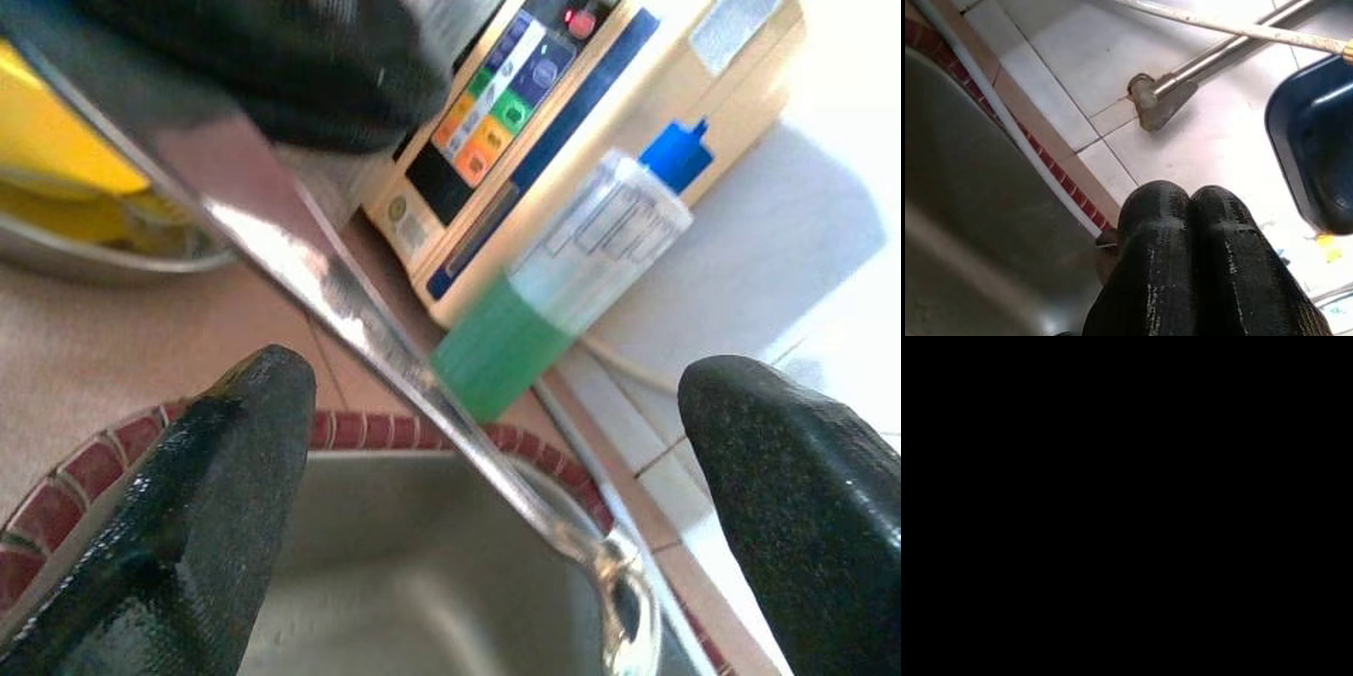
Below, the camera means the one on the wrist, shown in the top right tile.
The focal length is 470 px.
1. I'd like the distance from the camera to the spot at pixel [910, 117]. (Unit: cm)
38.8cm
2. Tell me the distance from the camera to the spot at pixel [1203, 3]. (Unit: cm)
47.2cm
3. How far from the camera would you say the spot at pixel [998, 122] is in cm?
41.9cm
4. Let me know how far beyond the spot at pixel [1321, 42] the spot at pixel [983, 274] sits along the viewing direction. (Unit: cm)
13.9cm
